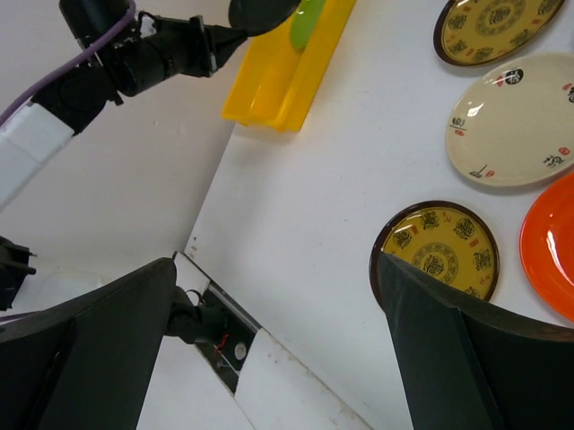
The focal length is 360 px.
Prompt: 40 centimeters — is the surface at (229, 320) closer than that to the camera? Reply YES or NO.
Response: NO.

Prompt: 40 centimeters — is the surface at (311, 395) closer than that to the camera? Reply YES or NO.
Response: NO.

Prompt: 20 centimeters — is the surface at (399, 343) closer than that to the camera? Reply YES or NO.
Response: YES.

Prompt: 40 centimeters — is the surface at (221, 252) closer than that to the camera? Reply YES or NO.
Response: NO.

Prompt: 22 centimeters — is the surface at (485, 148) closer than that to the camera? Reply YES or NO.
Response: NO.

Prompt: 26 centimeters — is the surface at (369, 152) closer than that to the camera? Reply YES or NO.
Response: NO.

